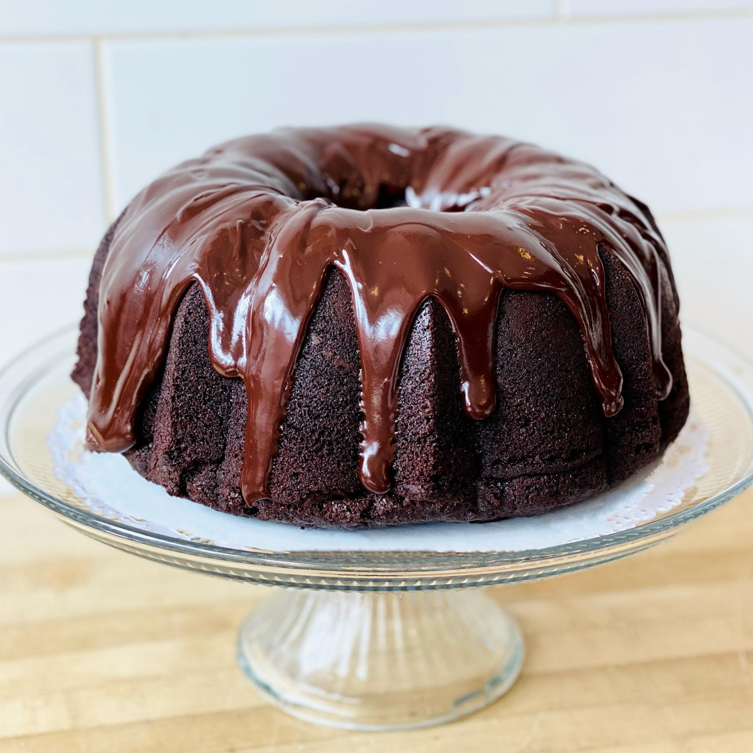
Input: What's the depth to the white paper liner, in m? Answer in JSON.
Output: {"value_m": 0.533}
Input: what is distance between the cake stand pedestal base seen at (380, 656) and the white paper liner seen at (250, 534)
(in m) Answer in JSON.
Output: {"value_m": 0.119}
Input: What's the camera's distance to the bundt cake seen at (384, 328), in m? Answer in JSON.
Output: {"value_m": 0.514}
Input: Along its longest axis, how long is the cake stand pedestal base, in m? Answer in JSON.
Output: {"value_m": 0.124}
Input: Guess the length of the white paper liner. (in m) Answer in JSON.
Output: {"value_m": 0.233}
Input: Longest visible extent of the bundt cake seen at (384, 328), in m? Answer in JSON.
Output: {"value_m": 0.224}
